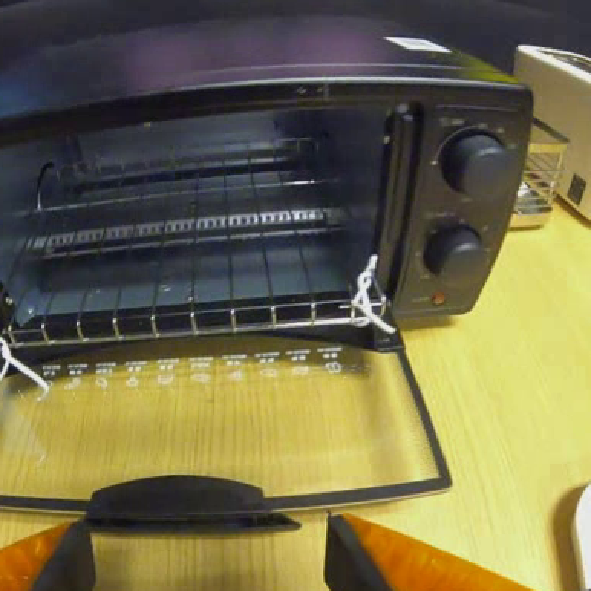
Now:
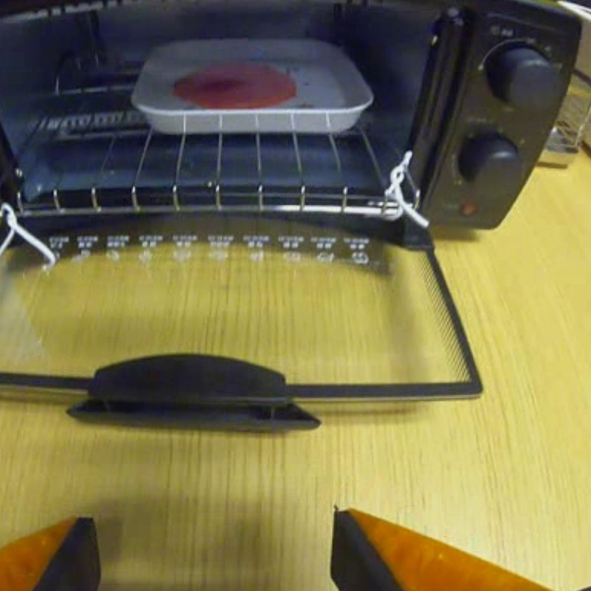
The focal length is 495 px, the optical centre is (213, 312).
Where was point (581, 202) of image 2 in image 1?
[557, 260]
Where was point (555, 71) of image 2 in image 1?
[509, 153]
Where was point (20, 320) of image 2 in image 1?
[21, 445]
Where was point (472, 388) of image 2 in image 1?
[444, 483]
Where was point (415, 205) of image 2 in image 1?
[382, 310]
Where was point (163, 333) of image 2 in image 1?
[153, 453]
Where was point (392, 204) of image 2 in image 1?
[359, 313]
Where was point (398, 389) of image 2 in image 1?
[374, 492]
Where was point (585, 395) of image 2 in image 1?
[561, 465]
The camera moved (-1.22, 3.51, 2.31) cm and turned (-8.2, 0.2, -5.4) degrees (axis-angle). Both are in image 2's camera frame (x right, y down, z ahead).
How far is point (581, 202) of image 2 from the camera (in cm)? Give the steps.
Match in image 1: (557, 260)
Lens distortion: too large to triangulate
Depth by eye: about 32.5 cm
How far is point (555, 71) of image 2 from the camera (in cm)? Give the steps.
Match in image 1: (509, 153)
Lens distortion: too large to triangulate
Depth by eye: about 15.8 cm
